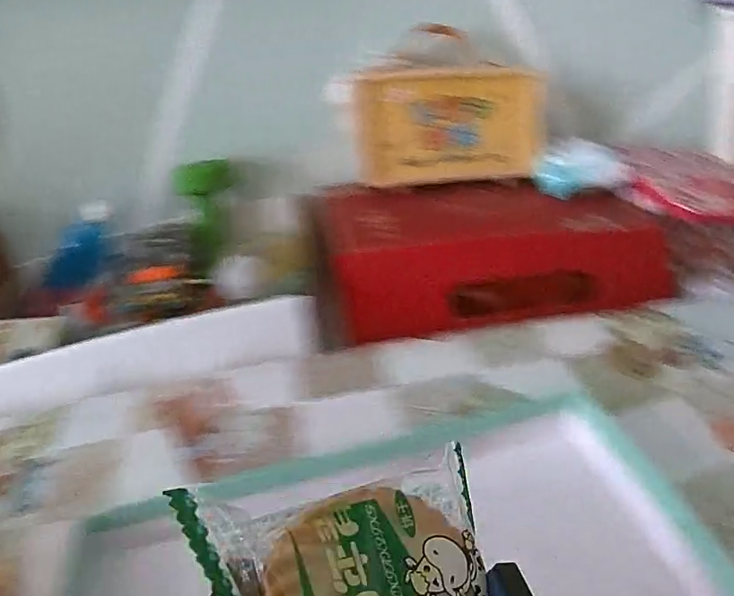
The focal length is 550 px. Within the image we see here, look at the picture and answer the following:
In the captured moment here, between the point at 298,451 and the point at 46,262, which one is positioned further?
the point at 46,262

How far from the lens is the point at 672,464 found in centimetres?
27.3

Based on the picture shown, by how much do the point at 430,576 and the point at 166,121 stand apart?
2.195 ft

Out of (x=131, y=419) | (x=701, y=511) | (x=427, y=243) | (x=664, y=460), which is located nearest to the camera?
(x=701, y=511)

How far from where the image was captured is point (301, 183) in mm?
704

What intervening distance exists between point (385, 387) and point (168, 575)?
0.610 feet

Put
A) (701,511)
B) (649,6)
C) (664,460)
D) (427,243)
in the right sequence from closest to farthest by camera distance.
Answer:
1. (701,511)
2. (664,460)
3. (427,243)
4. (649,6)

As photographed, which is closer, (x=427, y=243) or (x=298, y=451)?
(x=298, y=451)

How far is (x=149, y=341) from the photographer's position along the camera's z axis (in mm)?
420

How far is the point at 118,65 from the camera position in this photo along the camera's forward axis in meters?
0.605

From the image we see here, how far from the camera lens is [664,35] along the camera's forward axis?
65.6 centimetres

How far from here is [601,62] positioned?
0.671 m

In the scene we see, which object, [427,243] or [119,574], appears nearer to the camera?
[119,574]

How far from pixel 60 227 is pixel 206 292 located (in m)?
0.275

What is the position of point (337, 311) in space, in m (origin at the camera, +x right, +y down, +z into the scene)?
(-0.026, 0.012, 0.503)

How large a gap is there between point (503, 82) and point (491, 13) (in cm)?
13.9

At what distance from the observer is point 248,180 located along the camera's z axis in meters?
0.693

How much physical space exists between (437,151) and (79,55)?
0.460 metres

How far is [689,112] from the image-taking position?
0.710m

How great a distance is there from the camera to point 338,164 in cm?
69.9

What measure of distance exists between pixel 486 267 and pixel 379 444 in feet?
0.846

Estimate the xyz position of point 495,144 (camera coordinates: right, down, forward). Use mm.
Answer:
(145, -181, 610)

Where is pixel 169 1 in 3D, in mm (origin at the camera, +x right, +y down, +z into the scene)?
(-233, -379, 581)
